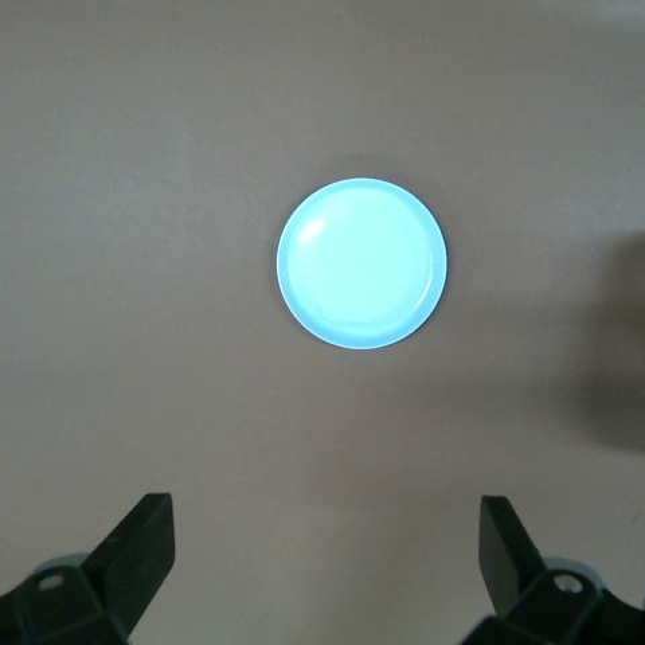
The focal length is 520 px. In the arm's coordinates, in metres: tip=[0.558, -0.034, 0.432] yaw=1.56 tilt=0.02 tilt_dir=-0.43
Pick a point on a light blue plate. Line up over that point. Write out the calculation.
Light blue plate: at (362, 254)
Spot straight below the gripper: (353, 344)
Gap right in the image ~ 0.012 m
Gap up in the image ~ 0.099 m
Image right, in the arm's axes = (cos(yaw), sin(yaw)) = (cos(1.56), sin(1.56)) = (0.011, 1.000)
Image up, in the arm's axes = (-sin(yaw), cos(yaw)) = (-1.000, 0.011)
Move = gap right * image right + gap up * image up = 0.012 * (0.011, 1.000) + 0.099 * (-1.000, 0.011) = (-0.099, 0.013) m
Goal = tip + move = (0.558, -0.034) + (-0.099, 0.013) = (0.459, -0.021) m
Distance to move = sqrt((-0.099)**2 + 0.013**2) = 0.100 m
Lined up before moving (within 0.02 m)? 0.100 >= 0.02, so no
